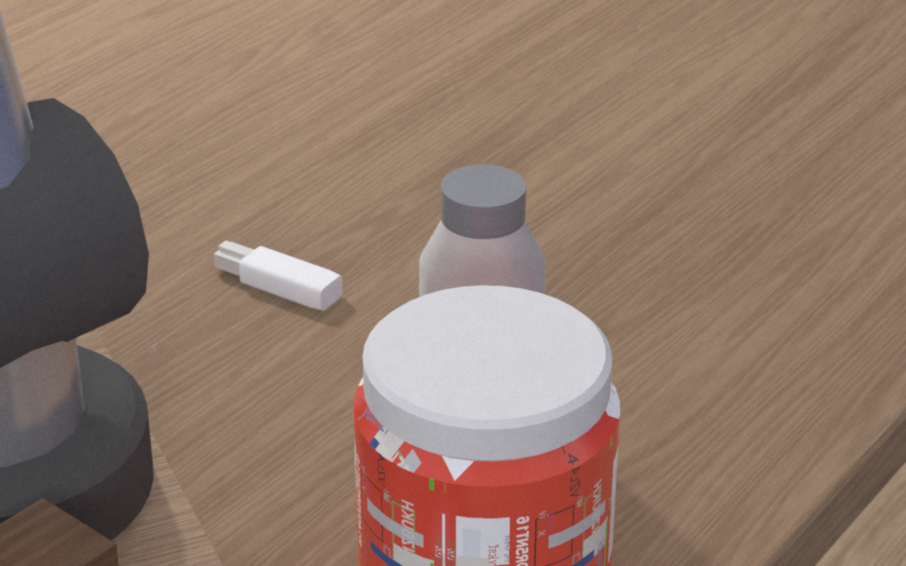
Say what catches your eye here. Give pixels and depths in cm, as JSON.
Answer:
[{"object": "jar", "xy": [485, 434], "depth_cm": 56.6}]

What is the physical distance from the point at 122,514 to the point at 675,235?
11.65 inches

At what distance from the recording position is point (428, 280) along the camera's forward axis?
706mm

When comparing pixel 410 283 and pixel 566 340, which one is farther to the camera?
pixel 410 283

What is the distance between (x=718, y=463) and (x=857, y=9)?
16.26 inches

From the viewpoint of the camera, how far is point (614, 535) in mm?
699

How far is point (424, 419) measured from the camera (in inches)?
22.43

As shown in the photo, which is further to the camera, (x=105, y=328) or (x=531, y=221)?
(x=531, y=221)

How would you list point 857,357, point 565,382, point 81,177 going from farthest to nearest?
1. point 857,357
2. point 81,177
3. point 565,382

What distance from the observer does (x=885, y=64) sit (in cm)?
101.2

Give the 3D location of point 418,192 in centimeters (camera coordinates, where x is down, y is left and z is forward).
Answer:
(-4.1, 1.6, 90.2)

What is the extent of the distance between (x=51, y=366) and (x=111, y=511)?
5.6 centimetres

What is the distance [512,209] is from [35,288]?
165mm

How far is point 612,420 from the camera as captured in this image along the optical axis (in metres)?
0.597

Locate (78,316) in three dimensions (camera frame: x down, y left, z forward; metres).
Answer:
(0.011, 0.124, 0.658)

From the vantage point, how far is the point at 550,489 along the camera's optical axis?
1.899ft

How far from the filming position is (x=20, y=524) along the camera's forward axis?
25.25 inches

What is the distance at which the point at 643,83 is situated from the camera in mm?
993
